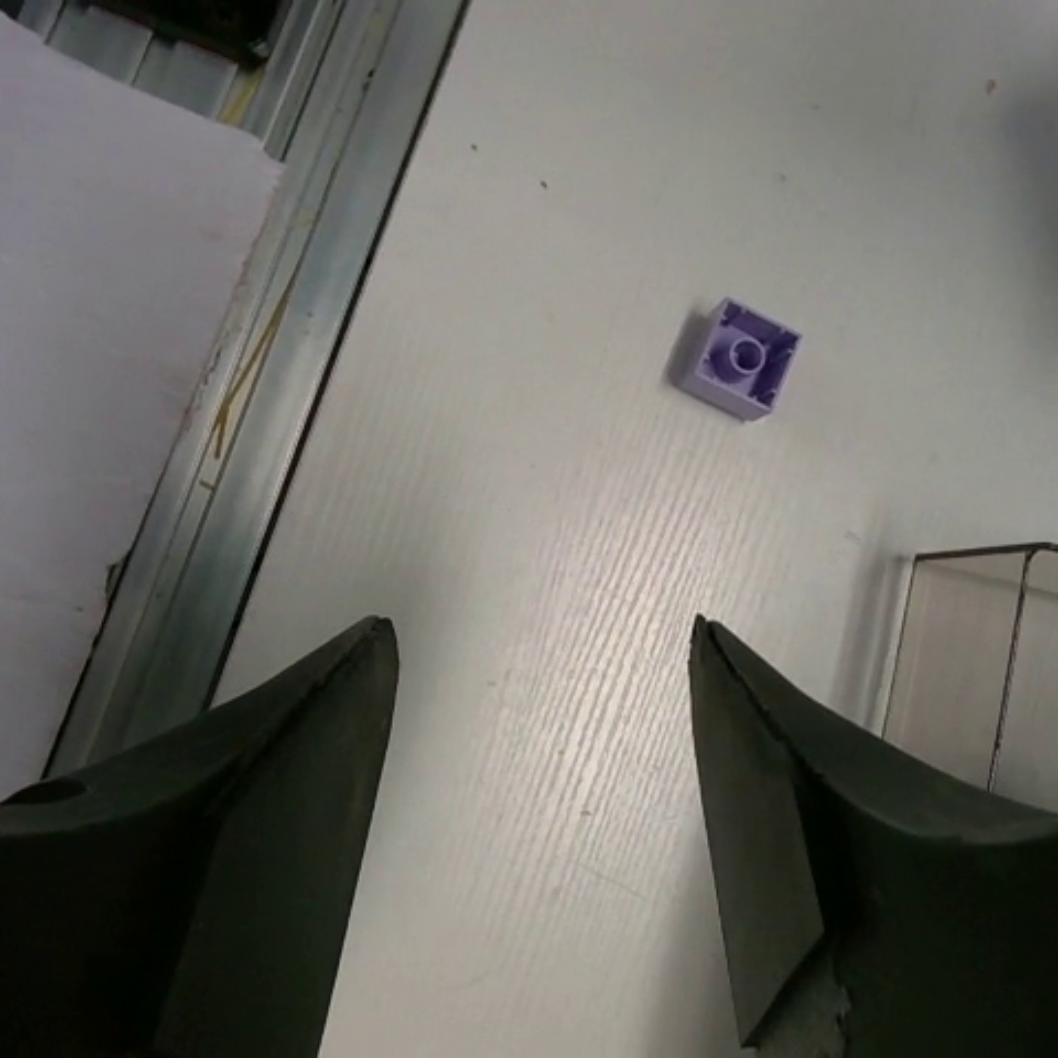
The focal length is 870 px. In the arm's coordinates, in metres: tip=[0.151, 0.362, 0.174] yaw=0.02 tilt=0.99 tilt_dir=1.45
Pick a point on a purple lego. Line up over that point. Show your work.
Purple lego: pixel (737, 373)
Going straight down, the gripper lands at: (468, 628)
Error right in the image ≈ 0.091 m
Error up in the image ≈ 0.090 m
Image right, in the arm's axes = (cos(yaw), sin(yaw)) = (cos(0.02), sin(0.02)) = (1.000, 0.020)
Image up, in the arm's axes = (-sin(yaw), cos(yaw)) = (-0.020, 1.000)
Move = error right × image right + error up × image up = 0.091 × (1.000, 0.020) + 0.090 × (-0.020, 1.000) = (0.089, 0.092) m
Goal = tip + move = (0.151, 0.362) + (0.089, 0.092) = (0.240, 0.454) m
Length of the move = √(0.089² + 0.092²) = 0.128 m
Lined up before the move (within 0.02 m)? 0.128 ≥ 0.02, so no
